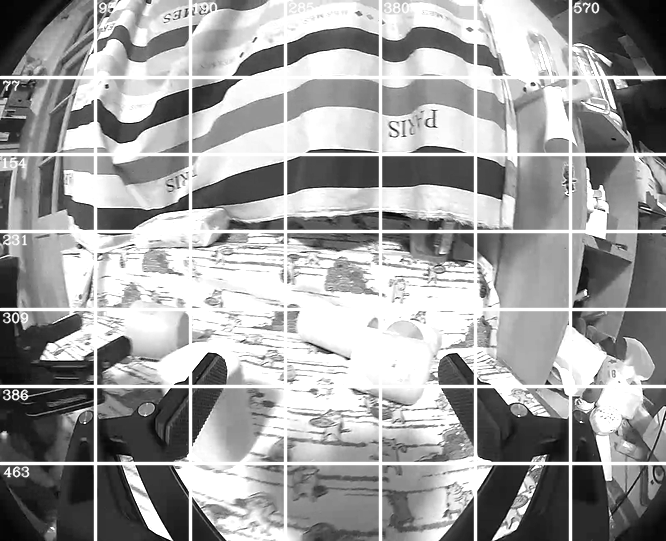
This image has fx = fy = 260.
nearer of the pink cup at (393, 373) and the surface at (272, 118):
pink cup at (393, 373)
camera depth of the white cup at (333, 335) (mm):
384
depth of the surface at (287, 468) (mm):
191
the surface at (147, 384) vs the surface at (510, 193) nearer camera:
surface at (147, 384)
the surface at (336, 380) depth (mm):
340
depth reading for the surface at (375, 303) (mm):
464
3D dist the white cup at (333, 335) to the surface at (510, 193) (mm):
393
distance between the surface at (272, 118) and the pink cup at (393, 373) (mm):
464
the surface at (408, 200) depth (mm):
422
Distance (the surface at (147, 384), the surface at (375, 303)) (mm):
403
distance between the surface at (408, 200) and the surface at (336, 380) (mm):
320
